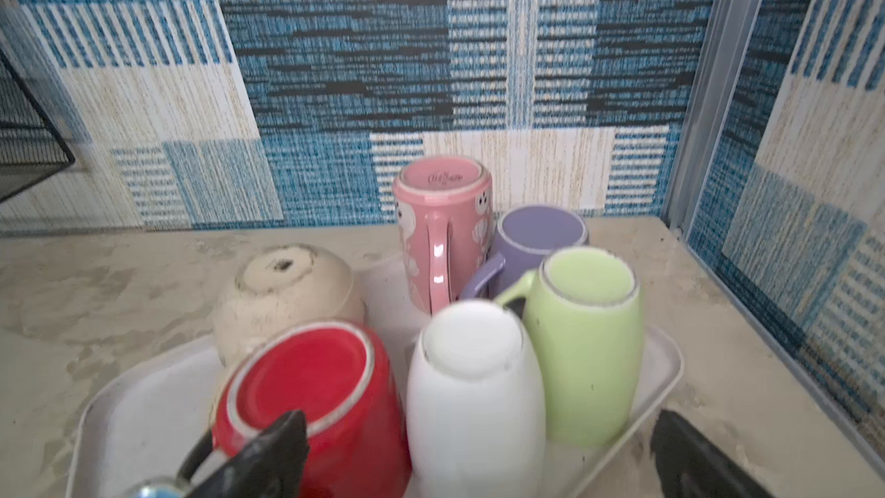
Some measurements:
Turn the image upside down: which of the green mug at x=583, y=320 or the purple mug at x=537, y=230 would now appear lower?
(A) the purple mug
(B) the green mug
A
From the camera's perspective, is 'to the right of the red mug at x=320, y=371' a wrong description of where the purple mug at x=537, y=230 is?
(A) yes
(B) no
B
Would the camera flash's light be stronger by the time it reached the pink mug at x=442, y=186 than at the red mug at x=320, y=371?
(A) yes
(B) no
B
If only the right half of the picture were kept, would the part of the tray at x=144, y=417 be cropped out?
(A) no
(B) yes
B
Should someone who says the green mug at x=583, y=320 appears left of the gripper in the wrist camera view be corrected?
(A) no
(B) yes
B
